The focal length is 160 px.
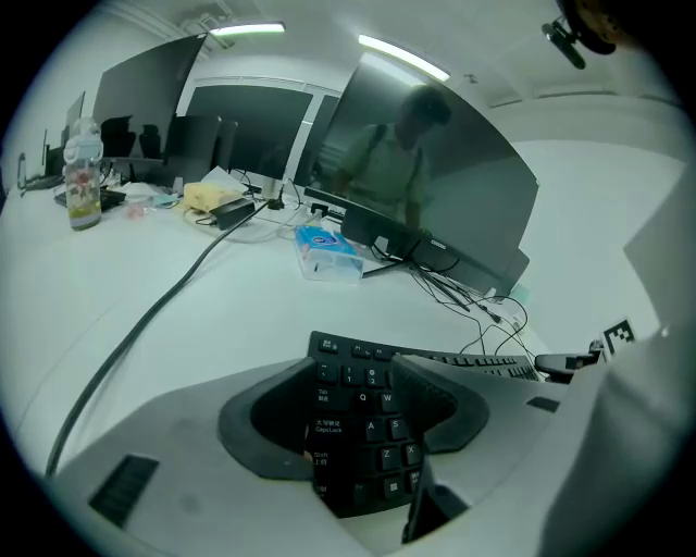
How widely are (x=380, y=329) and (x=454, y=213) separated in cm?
30.3

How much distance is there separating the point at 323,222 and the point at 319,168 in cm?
10.4

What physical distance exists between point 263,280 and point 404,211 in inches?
10.98

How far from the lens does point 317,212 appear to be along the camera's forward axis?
0.425 m

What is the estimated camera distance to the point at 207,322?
0.120 metres

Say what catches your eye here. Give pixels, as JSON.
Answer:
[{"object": "letter keys", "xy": [372, 430]}]

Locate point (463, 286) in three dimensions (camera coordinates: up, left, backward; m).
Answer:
(-0.035, -0.418, -0.544)

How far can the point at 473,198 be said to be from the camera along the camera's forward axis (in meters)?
0.307

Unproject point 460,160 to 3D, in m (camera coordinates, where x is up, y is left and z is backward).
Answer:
(0.252, -0.233, -0.270)

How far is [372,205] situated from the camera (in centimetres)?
29.5

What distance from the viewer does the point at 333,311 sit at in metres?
0.205

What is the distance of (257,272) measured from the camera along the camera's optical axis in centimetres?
21.0

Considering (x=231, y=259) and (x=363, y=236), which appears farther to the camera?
(x=363, y=236)

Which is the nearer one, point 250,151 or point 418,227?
point 418,227

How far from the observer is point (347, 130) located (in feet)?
0.764

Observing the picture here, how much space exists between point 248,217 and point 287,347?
258 mm

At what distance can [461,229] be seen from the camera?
13.16 inches

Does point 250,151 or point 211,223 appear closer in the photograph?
point 211,223
